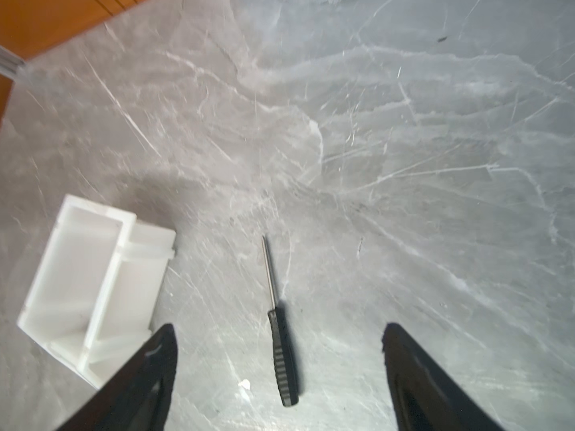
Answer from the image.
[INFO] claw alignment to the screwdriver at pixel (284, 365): right 0.001 m and down 0.152 m
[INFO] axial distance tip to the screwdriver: 0.087 m
